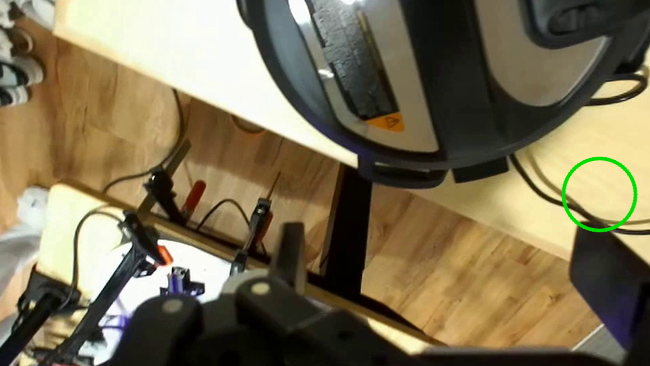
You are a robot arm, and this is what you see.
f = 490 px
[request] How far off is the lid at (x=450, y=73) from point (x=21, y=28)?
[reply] 1.593m
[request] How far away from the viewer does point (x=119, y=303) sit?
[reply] 0.843m
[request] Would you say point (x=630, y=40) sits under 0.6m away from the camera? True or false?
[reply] True
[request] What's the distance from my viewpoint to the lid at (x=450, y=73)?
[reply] 0.313m
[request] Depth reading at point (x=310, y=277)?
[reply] 0.826m
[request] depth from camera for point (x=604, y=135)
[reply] 0.613m
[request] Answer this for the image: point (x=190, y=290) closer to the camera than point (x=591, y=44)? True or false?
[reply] False
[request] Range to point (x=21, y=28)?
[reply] 1.515m
